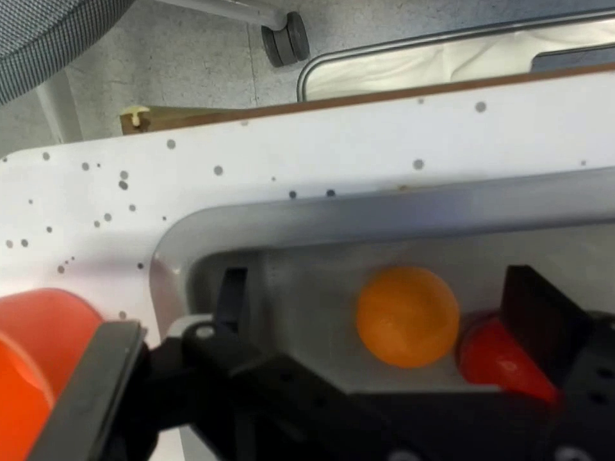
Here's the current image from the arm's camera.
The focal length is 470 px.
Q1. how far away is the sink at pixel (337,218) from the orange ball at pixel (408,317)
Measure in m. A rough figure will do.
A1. 0.04m

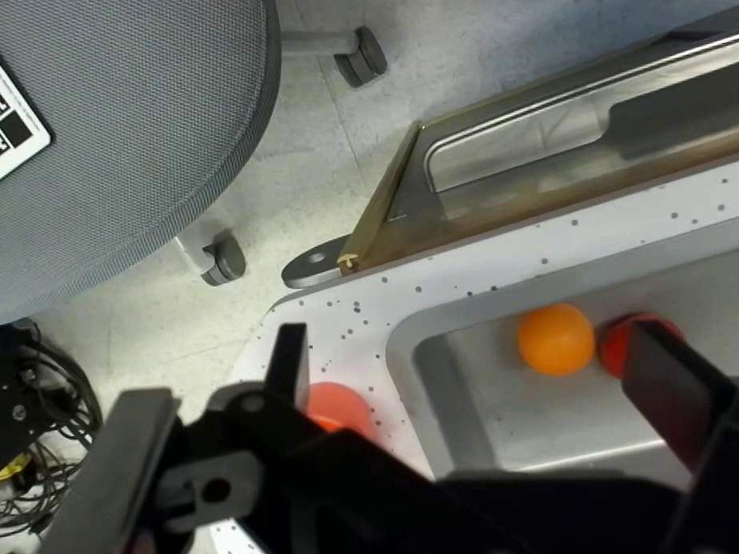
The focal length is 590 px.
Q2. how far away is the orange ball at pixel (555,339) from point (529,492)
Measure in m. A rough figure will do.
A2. 0.22m

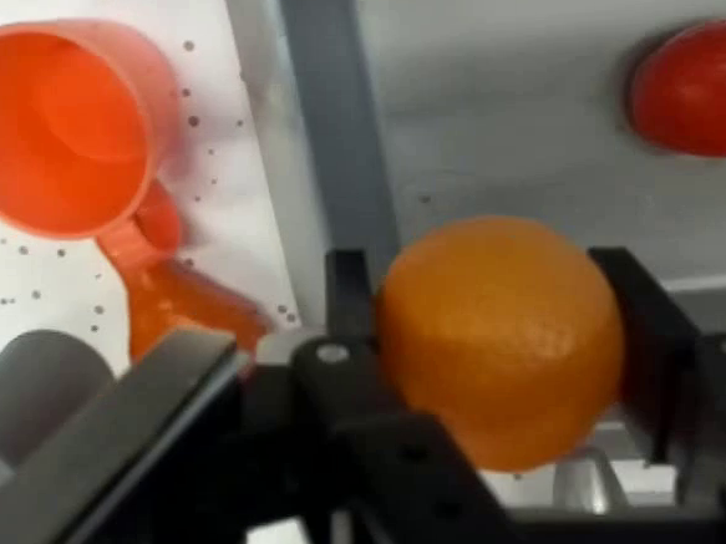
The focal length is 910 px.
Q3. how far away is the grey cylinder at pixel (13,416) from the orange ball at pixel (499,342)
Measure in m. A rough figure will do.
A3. 0.21m

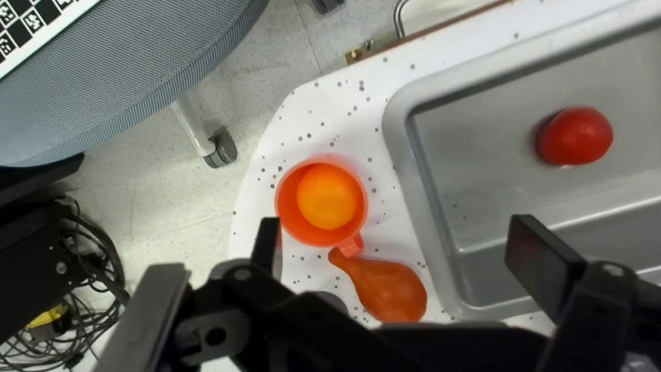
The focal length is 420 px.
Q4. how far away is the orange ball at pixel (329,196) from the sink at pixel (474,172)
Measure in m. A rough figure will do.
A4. 0.14m

